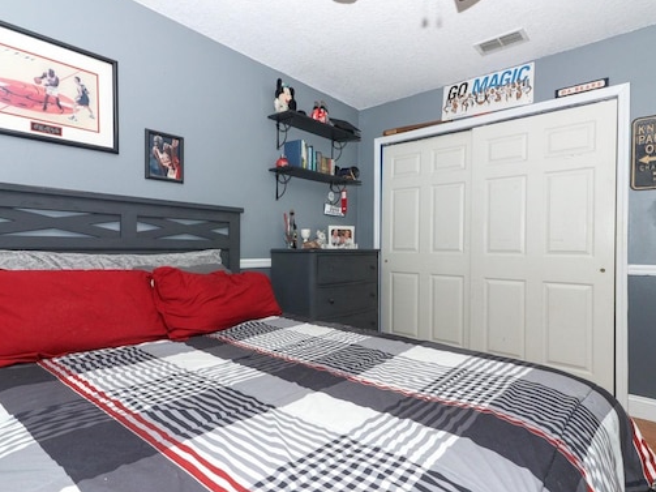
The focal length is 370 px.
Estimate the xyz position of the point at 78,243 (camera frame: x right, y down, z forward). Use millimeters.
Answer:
(-1223, -13, 1777)

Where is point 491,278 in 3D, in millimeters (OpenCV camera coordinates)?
(1310, 264, 3070)

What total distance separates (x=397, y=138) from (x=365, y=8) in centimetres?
146

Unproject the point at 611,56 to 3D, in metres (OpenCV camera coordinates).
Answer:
(1.90, -1.28, 2.61)

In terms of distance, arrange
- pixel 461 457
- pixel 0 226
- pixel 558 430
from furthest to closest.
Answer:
pixel 0 226 > pixel 558 430 > pixel 461 457

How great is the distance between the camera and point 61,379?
3.37 ft

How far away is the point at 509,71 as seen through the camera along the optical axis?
9.75 feet

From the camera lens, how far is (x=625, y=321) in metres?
2.56

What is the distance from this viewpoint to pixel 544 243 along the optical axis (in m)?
2.85

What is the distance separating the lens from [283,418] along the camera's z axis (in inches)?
32.4

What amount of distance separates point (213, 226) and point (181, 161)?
0.45 m

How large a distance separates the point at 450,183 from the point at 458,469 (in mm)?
2925

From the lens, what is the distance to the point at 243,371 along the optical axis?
1136 mm

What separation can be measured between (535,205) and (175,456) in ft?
9.68

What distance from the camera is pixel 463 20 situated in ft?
7.70

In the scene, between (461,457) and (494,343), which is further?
(494,343)

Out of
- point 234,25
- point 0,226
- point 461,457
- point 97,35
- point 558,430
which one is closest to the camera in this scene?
point 461,457

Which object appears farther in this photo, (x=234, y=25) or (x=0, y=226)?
(x=234, y=25)

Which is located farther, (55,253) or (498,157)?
(498,157)

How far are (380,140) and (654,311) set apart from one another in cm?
245

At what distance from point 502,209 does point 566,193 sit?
0.43m

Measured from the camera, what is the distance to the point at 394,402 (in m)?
0.92

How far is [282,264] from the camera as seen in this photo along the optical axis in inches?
109
